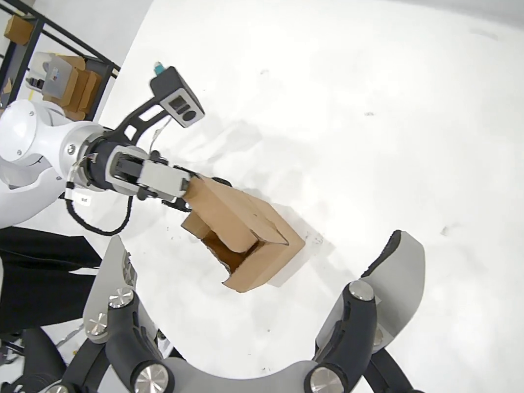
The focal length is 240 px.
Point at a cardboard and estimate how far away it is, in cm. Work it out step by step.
Position in the image: (18, 31)
Endpoints: (6, 24), (29, 36)
Apparent size = √((29 - 6)² + (36 - 24)²) = 26 px
Real size ≈ 10.2 cm
Depth = focal length × real size / apparent size = 240 × 10.2 / 26 = 94.2 cm
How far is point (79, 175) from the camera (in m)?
0.255
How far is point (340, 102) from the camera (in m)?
0.306
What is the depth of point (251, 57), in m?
0.380
